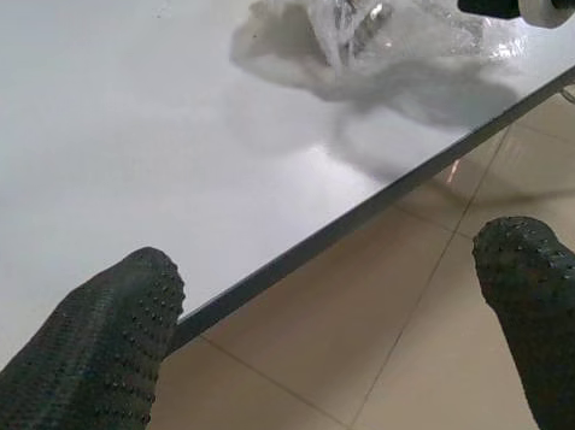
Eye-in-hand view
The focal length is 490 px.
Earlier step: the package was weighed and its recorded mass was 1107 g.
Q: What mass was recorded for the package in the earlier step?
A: The recorded mass was 1107 g.
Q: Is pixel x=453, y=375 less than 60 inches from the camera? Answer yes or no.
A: yes
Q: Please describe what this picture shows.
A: The picture shows two dark gripper fingers near the edge of a white tabletop with a dark border, with crumpled clear plastic on the table and a tiled floor below.
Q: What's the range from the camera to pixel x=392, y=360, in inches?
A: 33.2 inches
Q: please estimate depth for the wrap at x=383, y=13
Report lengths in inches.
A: 10.8 inches
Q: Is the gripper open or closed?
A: The gripper is open.
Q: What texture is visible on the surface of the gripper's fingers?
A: The fingers have a textured surface covered with small raised bumps.
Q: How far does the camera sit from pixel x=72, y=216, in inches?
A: 8.0 inches
